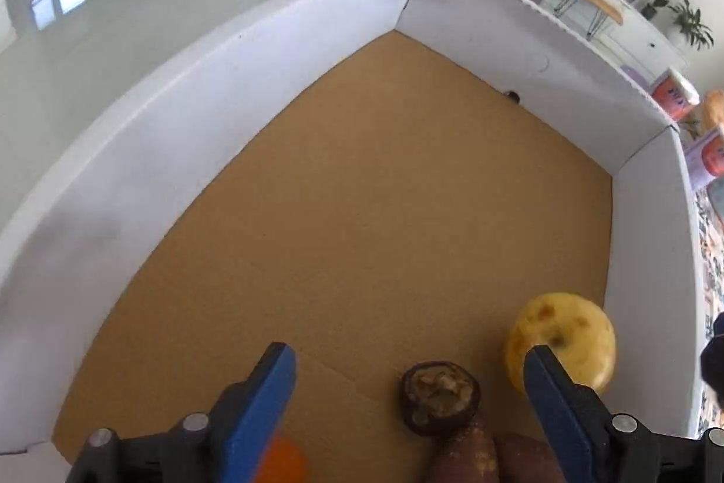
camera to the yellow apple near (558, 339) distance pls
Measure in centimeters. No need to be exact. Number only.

17

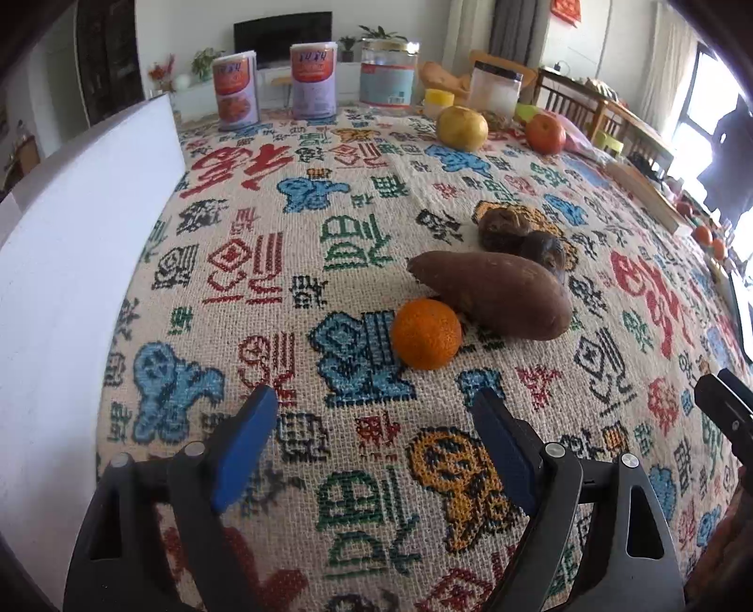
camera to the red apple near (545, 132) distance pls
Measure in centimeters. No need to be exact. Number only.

31

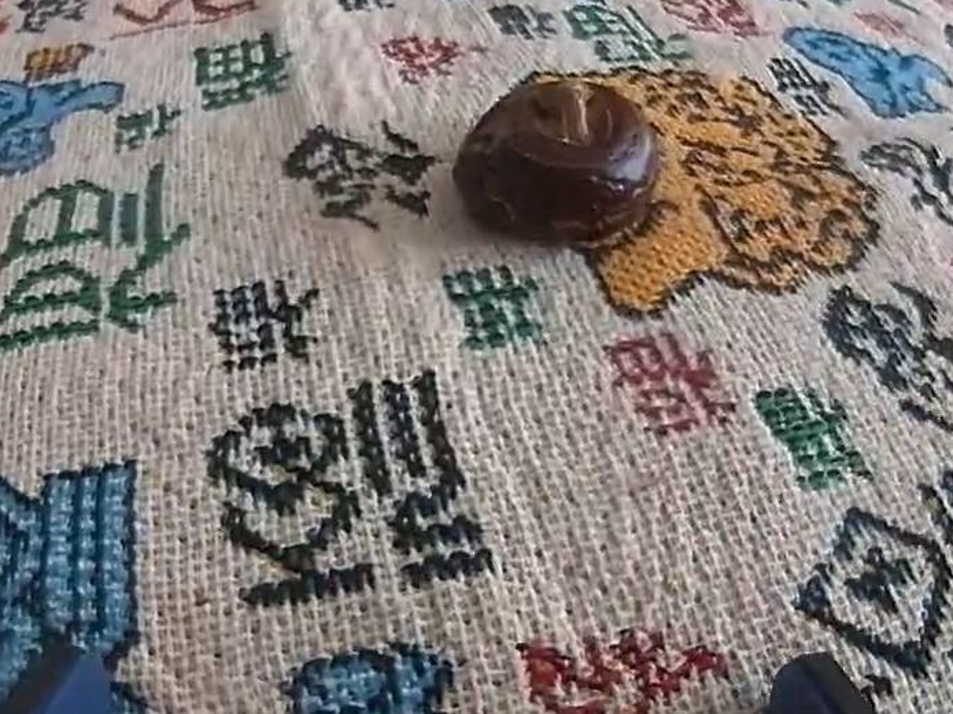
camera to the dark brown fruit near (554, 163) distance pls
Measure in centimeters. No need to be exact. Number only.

15

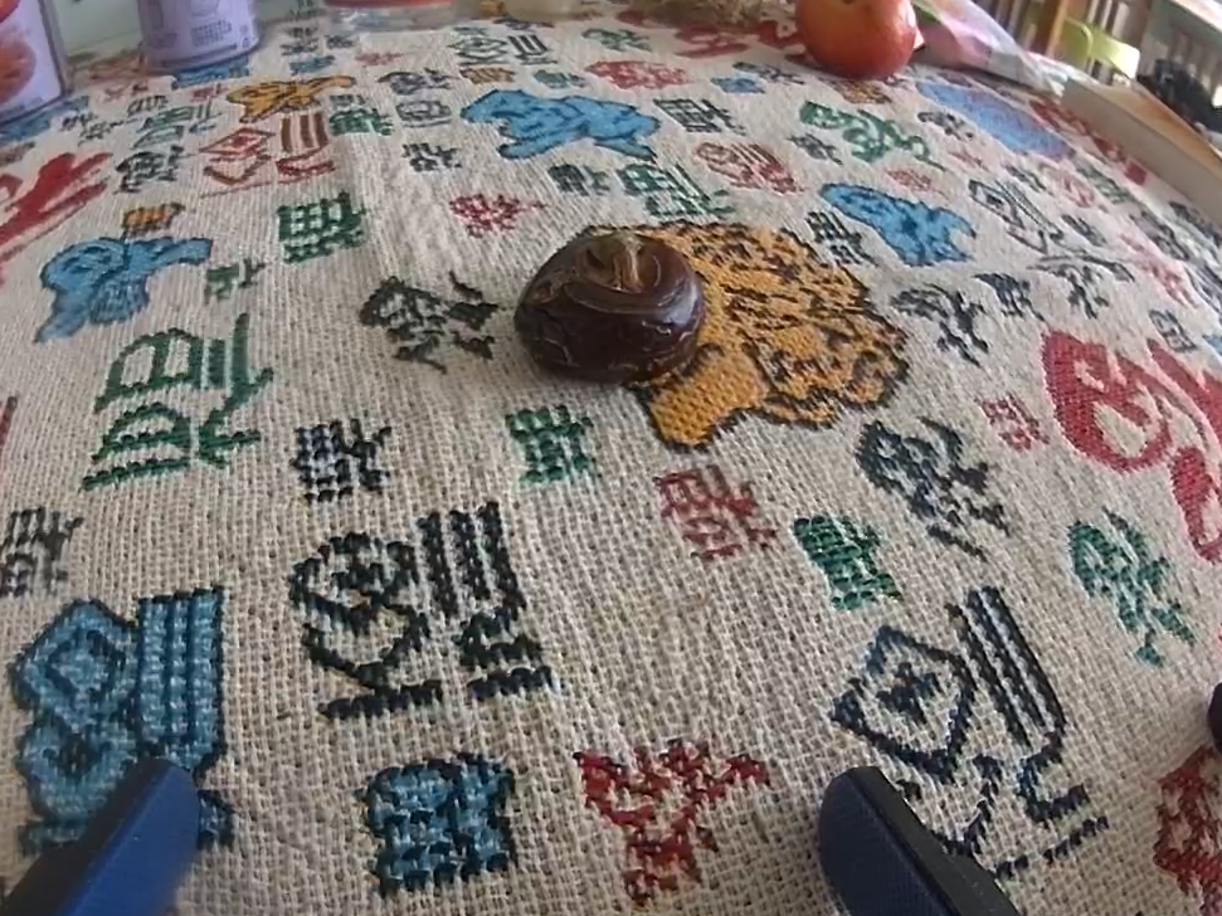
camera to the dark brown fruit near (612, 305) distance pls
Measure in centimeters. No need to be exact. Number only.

15

